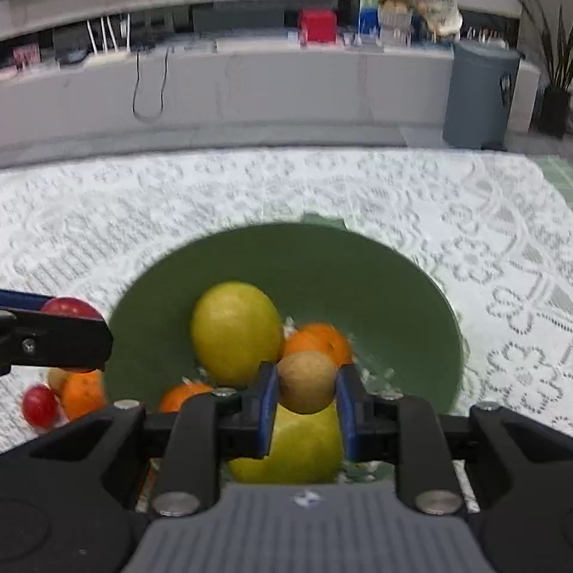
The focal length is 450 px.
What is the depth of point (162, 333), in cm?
27.4
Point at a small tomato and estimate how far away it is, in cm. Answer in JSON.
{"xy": [40, 406], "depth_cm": 25.0}
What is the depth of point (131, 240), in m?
0.428
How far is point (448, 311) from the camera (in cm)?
24.1
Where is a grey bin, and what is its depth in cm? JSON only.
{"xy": [483, 103], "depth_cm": 143.5}
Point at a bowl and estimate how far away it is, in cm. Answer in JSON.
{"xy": [375, 260], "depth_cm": 29.0}
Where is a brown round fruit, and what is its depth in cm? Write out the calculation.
Pixel: (307, 381)
Edges: (306, 350), (309, 414)
Size in pixels = sqrt((309 - 306)^2 + (414 - 350)^2) = 64 px
Real size ≈ 2.1 cm
Distance = focal length * real size / size in pixels = 450 * 2.1 / 64 = 14.8 cm
